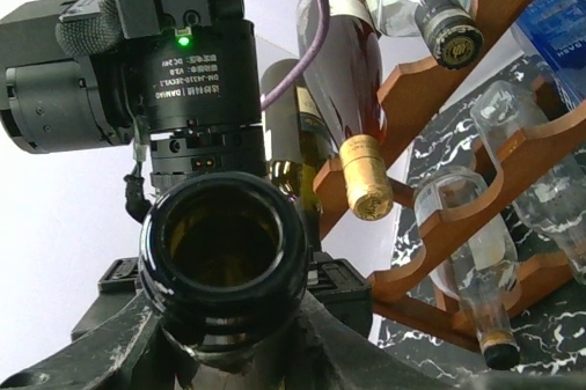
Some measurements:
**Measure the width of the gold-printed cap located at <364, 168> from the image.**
I'd put it at 26 mm.

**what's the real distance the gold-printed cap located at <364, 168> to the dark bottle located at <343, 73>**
Best guess: 112 mm.

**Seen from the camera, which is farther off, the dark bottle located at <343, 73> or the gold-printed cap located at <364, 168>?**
I'd go with the dark bottle.

